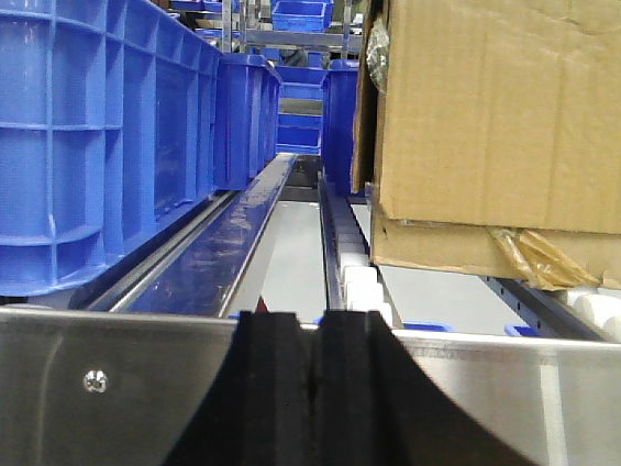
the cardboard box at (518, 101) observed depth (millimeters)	342
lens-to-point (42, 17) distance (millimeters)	246
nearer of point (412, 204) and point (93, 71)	point (93, 71)
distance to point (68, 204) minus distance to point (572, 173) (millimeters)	-72
